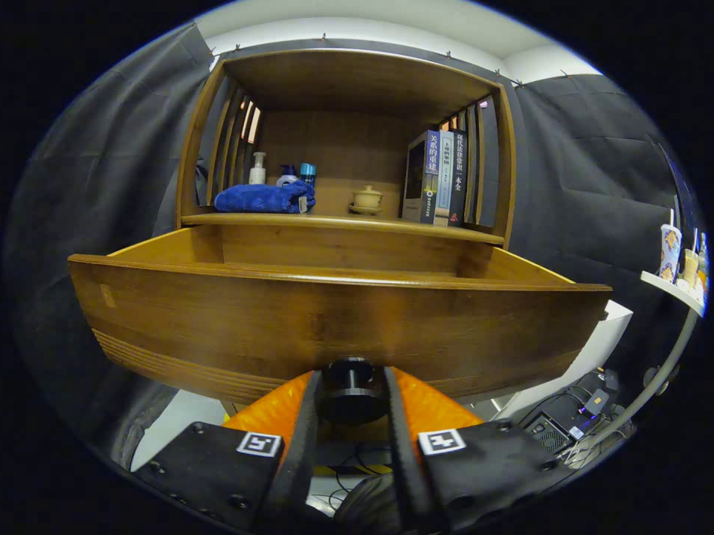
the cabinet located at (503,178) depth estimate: 0.38 meters.
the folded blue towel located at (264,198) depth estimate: 0.44 meters.
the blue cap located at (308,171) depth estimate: 0.65 meters.
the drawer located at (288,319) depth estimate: 0.13 meters.
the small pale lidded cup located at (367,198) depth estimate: 0.63 meters.
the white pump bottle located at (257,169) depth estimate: 0.62 meters.
